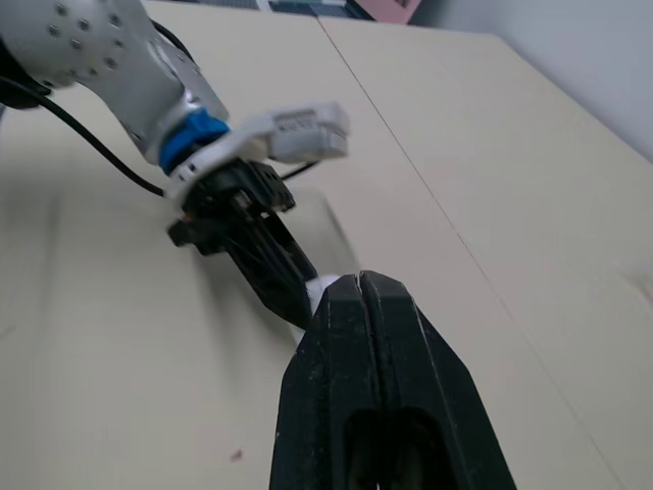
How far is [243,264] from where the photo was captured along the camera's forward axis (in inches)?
8.68

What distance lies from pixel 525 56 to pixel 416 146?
47.1 cm

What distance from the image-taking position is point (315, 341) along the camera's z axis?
68 mm

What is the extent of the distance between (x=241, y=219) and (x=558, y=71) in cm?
72.2

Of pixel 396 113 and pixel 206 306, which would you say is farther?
pixel 396 113

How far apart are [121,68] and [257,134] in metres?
0.09

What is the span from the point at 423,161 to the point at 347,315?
0.39 metres

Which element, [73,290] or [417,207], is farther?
[417,207]

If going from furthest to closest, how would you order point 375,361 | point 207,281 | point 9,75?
point 207,281
point 9,75
point 375,361

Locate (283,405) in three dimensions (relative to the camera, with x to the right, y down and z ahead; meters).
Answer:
(-0.007, 0.024, 0.060)

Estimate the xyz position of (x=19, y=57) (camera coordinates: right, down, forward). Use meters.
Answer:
(-0.164, -0.100, 0.208)

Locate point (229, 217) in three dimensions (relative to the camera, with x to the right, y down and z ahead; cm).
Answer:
(-5.5, -1.6, 21.9)

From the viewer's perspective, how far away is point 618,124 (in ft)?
2.02

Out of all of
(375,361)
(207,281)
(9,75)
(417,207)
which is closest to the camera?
(375,361)

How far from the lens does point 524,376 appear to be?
290mm

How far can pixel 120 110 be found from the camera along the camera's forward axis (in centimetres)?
22.8

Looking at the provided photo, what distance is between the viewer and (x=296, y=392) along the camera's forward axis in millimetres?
61

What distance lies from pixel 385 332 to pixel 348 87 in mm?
495

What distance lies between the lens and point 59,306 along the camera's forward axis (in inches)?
9.83

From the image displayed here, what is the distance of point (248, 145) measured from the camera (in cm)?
21.4

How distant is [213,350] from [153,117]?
14.5 cm

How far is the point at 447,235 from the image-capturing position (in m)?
0.37
